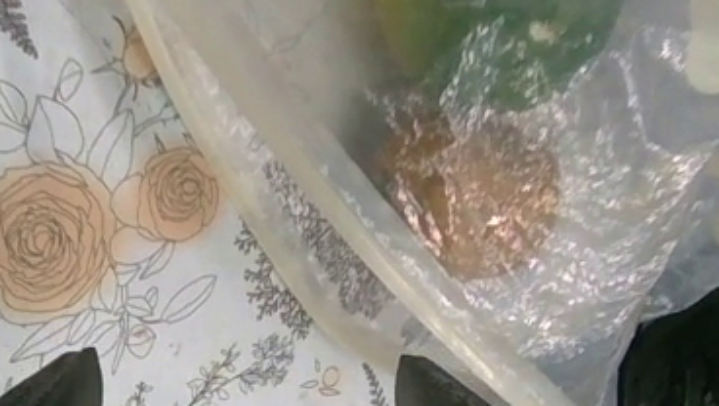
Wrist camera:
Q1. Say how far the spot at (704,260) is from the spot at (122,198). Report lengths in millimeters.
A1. It's about 174 mm.

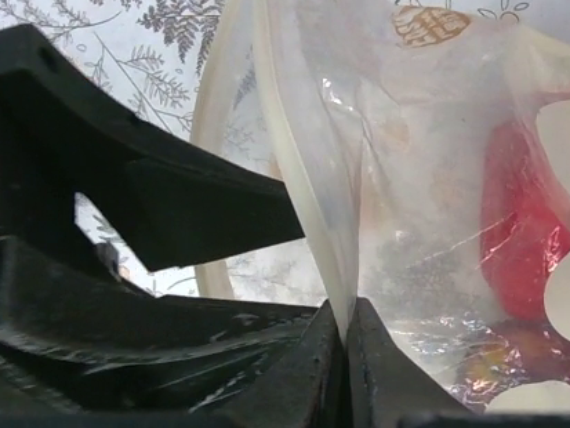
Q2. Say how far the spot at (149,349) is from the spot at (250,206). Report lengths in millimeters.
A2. It's about 75 mm.

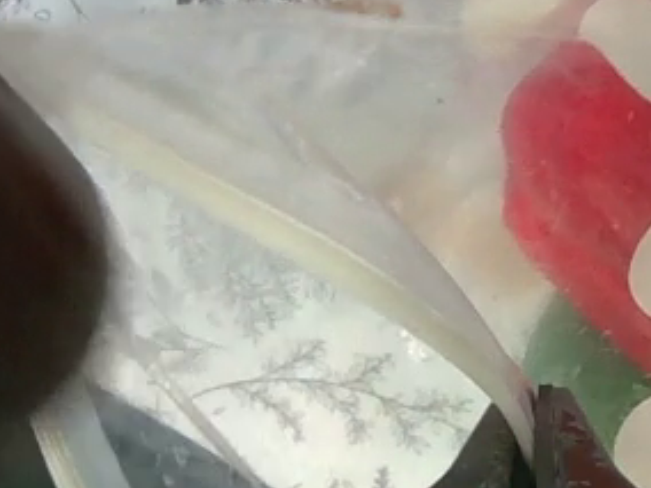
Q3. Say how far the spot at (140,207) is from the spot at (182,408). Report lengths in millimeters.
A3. It's about 77 mm.

